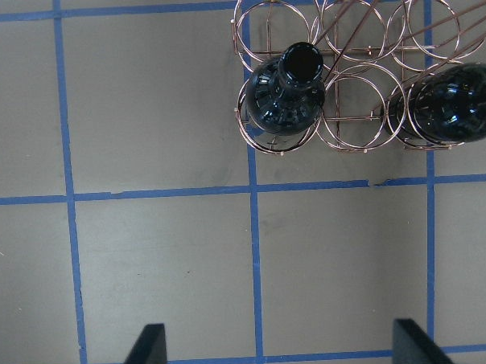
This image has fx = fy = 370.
gap fingertips the bottle at pixel [276, 96]:
20 cm
